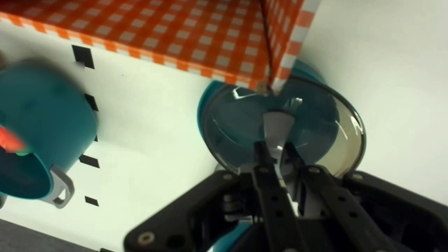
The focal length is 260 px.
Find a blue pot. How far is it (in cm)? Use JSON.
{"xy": [47, 114], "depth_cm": 22.2}
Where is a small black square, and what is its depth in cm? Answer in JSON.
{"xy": [81, 51], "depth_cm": 23.6}
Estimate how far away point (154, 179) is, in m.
0.336
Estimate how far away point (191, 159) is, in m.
0.297
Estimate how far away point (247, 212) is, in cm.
12.5
